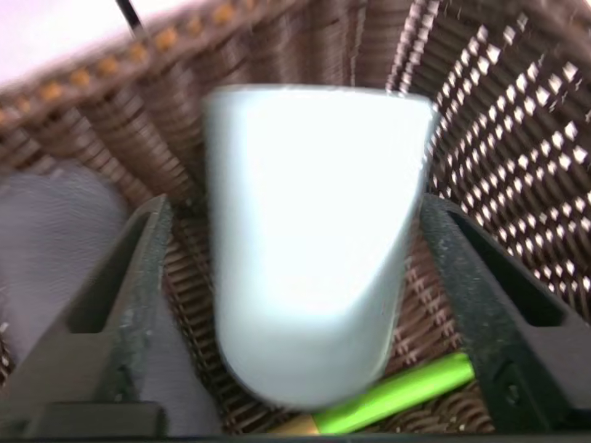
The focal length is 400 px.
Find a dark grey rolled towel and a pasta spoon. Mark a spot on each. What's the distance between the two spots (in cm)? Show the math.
Dark grey rolled towel: at (39, 246), depth ~ 14.8 cm
Pasta spoon: at (396, 394), depth ~ 16.6 cm
Offset across the image ~ 15.3 cm
Depth offset = 16.6 - 14.8 = 1.8 cm
Total distance = sqrt(offset across the image**2 + depth offset**2) = sqrt(15.3**2 + 1.8**2) = 15.4 cm
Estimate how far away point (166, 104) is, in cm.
14.9
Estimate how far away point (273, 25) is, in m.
0.14
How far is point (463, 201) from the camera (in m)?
0.19
